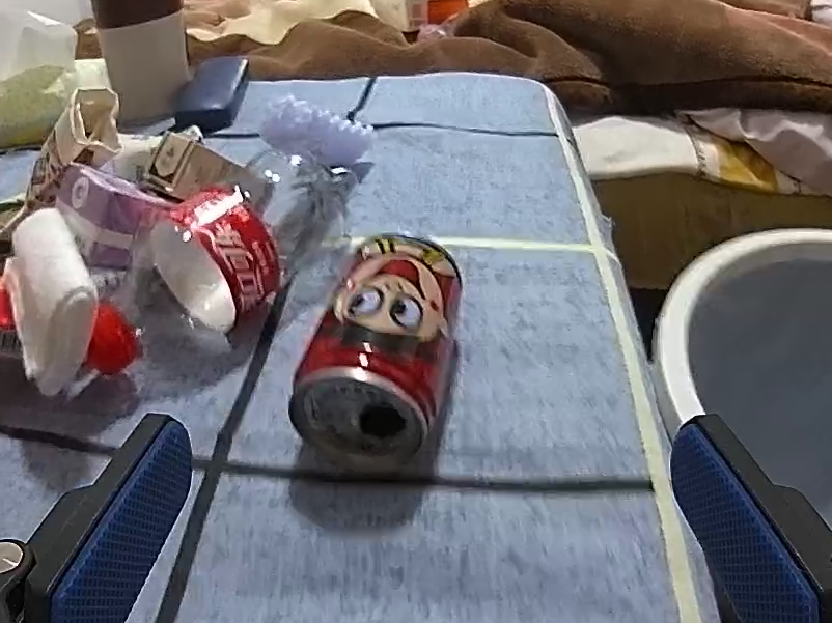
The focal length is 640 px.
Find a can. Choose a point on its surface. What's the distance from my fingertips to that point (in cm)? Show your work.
Where the fingertips would meet: pixel (430, 428), depth ≈ 12.9 cm
Can: pixel (367, 398), depth ≈ 19.9 cm
Ahead = object depth - fingertip depth = 19.9 - 12.9 = 7.0 cm
Right of the fingertips ≈ -1.9 cm
Down from the fingertips ≈ 1.0 cm
Straight-line distance = sqrt(ahead^2 + right^2 + down^2) = sqrt(7.0^2 + (-1.9)^2 + 1.0^2) = 7.3 cm
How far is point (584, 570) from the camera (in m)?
0.175
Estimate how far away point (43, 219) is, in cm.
25.4
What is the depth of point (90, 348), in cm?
22.8
